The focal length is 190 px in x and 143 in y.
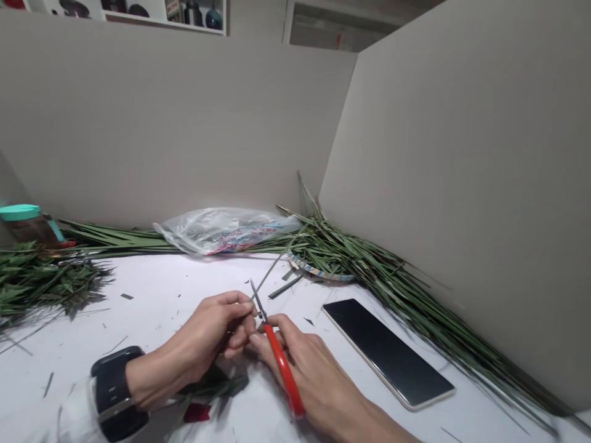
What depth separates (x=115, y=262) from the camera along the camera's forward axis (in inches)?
15.24

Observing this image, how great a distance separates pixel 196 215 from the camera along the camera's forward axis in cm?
42.3

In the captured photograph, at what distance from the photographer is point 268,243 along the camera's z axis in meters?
0.516

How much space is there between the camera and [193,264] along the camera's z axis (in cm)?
43.8

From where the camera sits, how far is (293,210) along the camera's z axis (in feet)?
2.166

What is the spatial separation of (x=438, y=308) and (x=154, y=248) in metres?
0.594

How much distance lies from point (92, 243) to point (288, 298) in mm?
536

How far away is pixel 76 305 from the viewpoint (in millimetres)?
260

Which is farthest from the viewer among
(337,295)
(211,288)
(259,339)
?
(337,295)

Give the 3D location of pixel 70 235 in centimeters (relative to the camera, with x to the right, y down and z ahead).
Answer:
(-59.8, 5.2, 39.5)

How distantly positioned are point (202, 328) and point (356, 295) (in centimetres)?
33.8

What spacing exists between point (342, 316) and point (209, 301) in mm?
249

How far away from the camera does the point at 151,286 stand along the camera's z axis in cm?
34.5

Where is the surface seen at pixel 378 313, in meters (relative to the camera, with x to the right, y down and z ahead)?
(0.143, 0.219, 0.396)

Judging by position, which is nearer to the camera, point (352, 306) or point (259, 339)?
point (259, 339)

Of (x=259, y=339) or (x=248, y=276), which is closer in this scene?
(x=259, y=339)

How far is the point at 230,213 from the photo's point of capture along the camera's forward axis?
1.505 ft

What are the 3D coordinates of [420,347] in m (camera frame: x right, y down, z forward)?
(0.179, 0.250, 0.345)

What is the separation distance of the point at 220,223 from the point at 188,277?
0.189m

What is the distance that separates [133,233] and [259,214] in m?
0.367

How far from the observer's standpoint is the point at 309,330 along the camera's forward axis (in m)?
0.333

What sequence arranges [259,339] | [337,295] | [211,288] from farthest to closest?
[337,295] > [211,288] > [259,339]
